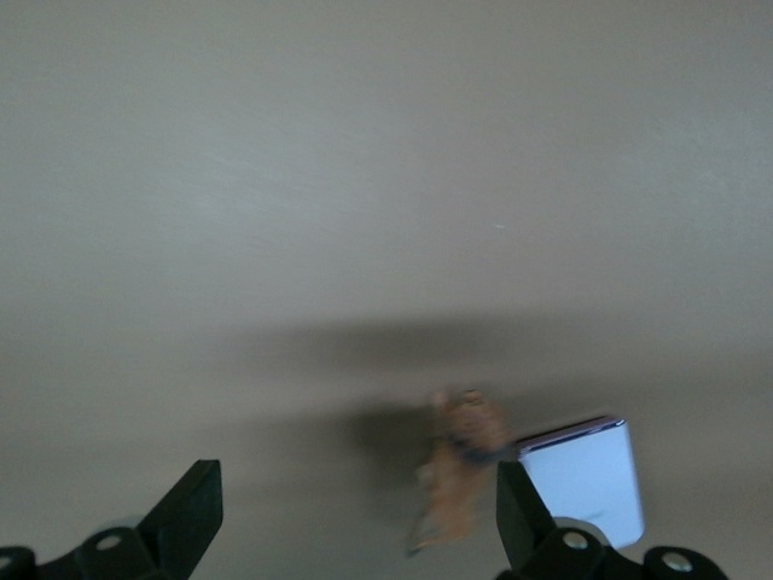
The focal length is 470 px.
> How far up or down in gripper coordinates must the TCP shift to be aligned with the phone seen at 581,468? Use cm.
Down 6.6 centimetres.
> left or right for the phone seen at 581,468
Right.
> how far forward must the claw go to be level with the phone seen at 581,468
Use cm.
14.2 centimetres.
